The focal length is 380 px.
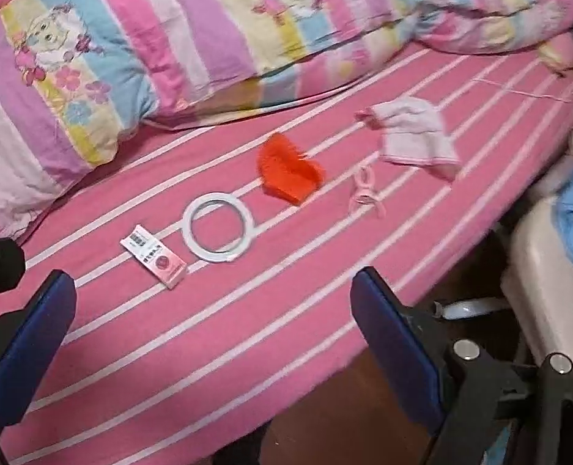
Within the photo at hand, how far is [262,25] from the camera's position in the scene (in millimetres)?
514

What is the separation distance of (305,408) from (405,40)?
912 millimetres

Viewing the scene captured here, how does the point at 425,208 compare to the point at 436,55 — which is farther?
the point at 436,55

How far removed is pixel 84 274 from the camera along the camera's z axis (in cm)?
47.2

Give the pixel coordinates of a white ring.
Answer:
(219,227)

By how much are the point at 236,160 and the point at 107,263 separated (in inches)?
9.98

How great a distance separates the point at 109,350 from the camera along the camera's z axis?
0.448 meters

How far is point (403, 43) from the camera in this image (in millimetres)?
711

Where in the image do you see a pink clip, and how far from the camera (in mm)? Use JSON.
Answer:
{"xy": [367, 195], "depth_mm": 588}

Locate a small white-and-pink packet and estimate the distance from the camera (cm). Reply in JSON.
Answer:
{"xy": [153, 257], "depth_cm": 47.0}

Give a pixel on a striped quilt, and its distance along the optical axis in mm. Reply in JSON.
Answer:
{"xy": [213, 27], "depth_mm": 479}

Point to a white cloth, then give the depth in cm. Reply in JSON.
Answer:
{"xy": [417, 137], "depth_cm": 61.8}

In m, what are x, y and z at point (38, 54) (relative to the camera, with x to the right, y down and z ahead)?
(-0.324, -0.232, 0.378)

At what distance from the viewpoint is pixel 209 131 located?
592 millimetres

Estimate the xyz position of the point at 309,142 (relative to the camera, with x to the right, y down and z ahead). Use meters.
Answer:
(0.040, -0.150, 0.620)

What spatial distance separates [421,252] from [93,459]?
0.571 meters

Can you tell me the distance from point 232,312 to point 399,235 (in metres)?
0.280

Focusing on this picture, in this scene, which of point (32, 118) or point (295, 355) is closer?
point (32, 118)

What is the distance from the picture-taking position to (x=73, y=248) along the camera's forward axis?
0.477 metres

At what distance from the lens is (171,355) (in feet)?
1.525

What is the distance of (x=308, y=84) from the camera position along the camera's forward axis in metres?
0.607

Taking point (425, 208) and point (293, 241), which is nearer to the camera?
point (293, 241)
